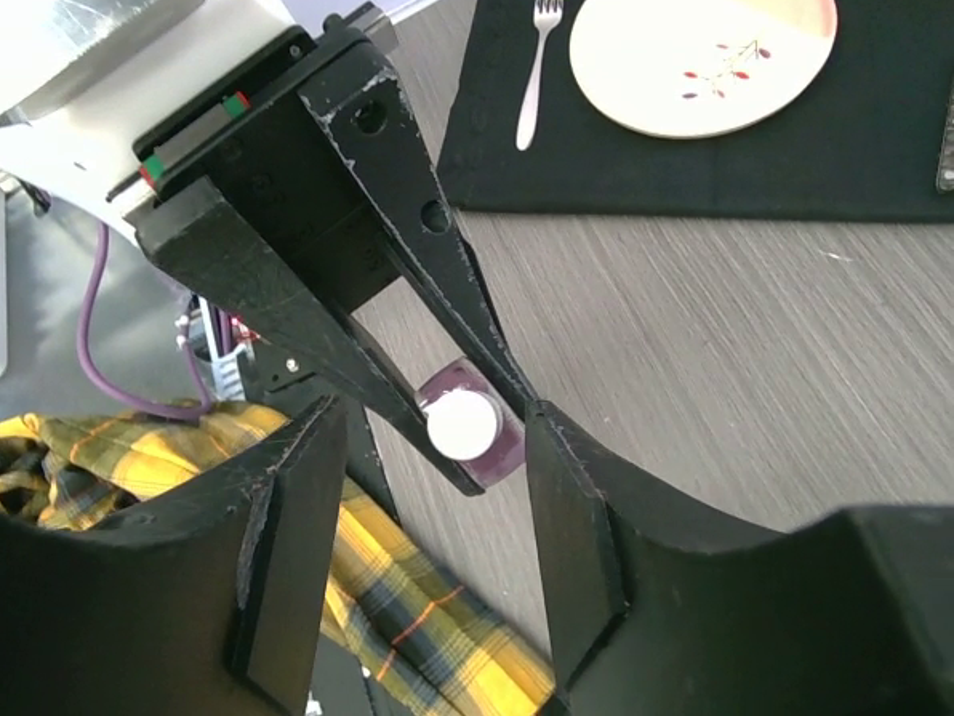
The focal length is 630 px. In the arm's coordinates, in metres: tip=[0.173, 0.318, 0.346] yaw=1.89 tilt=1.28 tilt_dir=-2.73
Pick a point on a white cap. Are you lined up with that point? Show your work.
White cap: at (464, 418)
Going straight down, the gripper lands at: (448, 424)
Offset right in the image ≈ 0.005 m
Offset up in the image ≈ 0.002 m
Image right, in the arm's axes = (cos(yaw), sin(yaw)) = (cos(1.89), sin(1.89)) = (-0.314, 0.949)
Image up, in the arm's axes = (-sin(yaw), cos(yaw)) = (-0.949, -0.314)
Move = offset right · image right + offset up · image up = 0.005 · (-0.314, 0.949) + 0.002 · (-0.949, -0.314) = (-0.003, 0.004) m
Goal = tip + move = (0.173, 0.318) + (-0.003, 0.004) = (0.170, 0.322) m
Length of the move = √((-0.003)² + 0.004²) = 0.005 m
Lined up (within 0.02 m)? 0.005 < 0.02, so yes
